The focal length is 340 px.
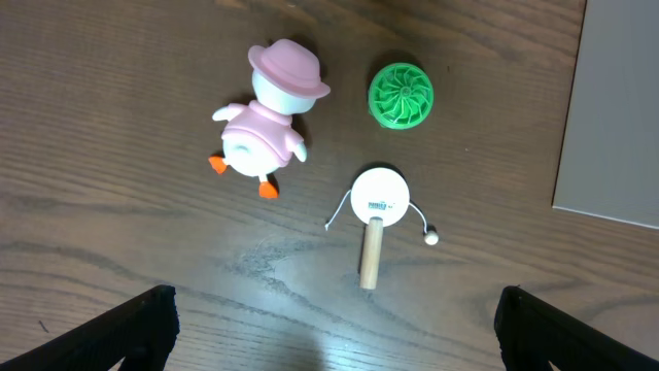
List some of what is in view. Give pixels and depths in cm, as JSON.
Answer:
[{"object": "pink duck", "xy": [270, 130], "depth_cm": 24.6}]

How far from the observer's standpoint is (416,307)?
302 millimetres

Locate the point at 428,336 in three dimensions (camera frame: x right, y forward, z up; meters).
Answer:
(0.088, 0.304, -0.137)

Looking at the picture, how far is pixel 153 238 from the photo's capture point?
29.1 cm

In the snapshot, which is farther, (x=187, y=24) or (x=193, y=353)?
(x=193, y=353)

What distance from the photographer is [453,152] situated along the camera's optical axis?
0.961 feet

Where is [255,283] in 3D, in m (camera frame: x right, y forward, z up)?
(-0.068, 0.296, -0.086)

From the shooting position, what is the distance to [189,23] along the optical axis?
279 mm

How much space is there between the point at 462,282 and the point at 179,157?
274 mm

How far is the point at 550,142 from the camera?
0.966 ft

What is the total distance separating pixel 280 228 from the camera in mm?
294

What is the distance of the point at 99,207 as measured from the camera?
0.288 metres

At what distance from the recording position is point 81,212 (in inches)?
11.35

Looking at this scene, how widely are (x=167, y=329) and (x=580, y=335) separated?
9.9 cm

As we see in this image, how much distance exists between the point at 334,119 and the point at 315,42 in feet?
0.217

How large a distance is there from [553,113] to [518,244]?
0.394 feet
